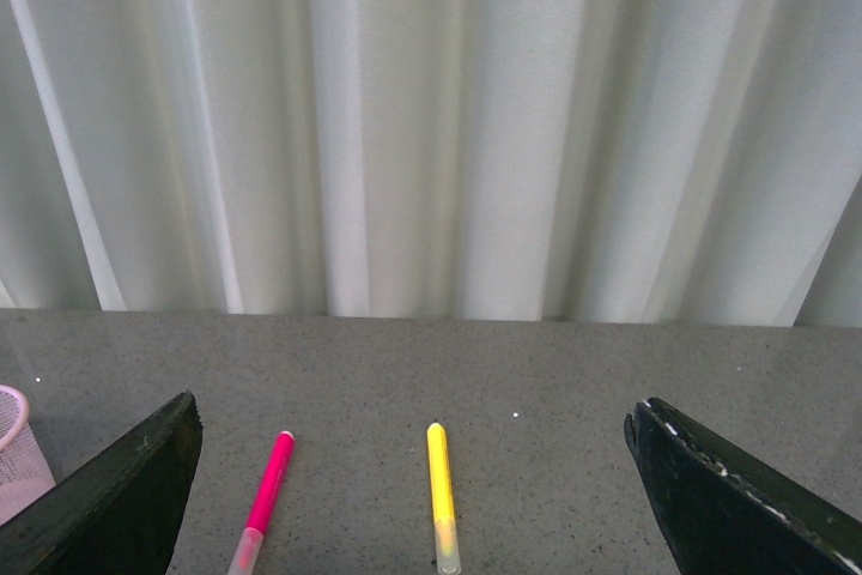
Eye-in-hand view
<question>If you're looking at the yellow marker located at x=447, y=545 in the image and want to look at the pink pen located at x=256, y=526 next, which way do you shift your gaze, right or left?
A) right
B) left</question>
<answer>B) left</answer>
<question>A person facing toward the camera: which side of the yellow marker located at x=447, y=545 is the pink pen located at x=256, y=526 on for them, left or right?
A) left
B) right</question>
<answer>B) right</answer>
